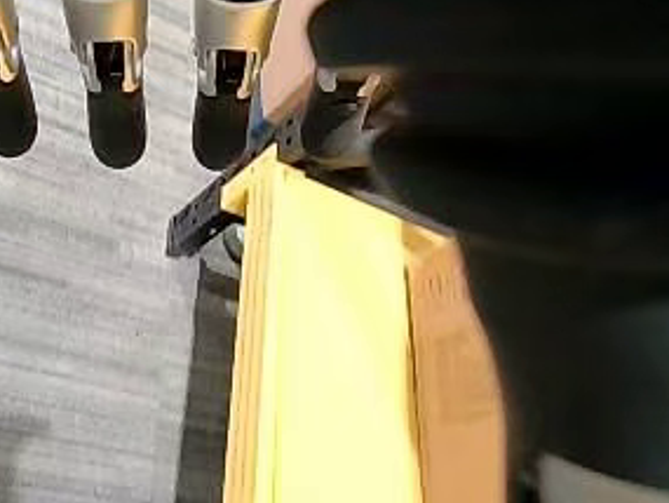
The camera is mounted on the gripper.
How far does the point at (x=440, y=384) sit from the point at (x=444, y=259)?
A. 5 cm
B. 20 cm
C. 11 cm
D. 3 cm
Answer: C
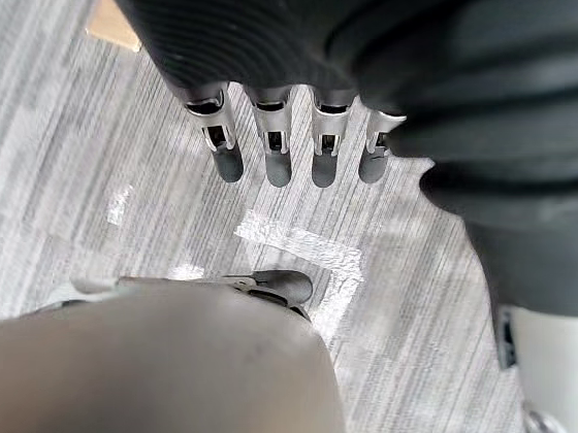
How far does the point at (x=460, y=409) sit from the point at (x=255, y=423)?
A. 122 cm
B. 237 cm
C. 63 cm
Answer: C
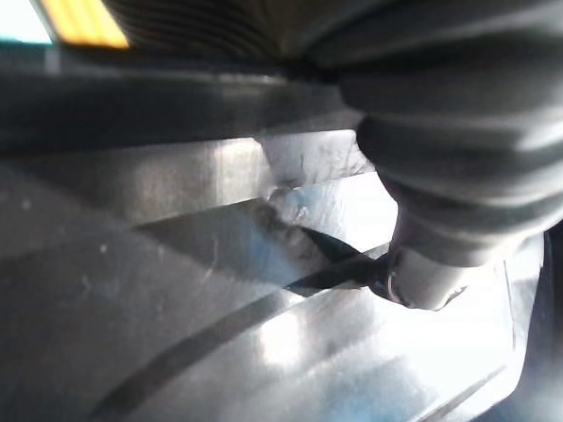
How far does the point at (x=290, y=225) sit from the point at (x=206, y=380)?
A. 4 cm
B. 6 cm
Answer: B
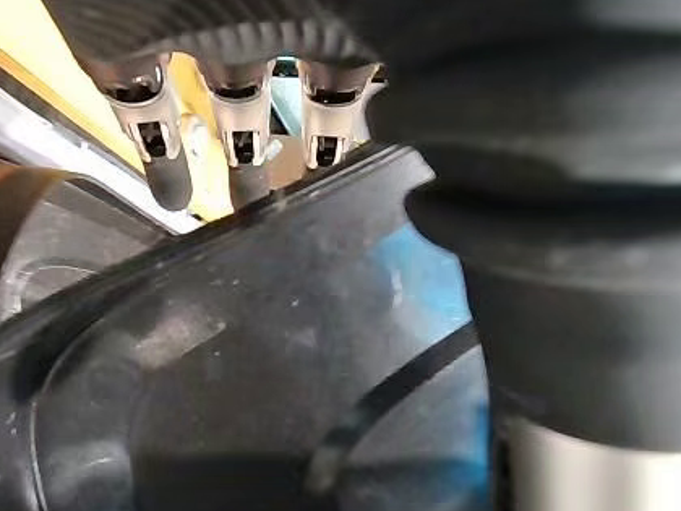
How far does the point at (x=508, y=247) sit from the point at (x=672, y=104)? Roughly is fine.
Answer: 2 cm
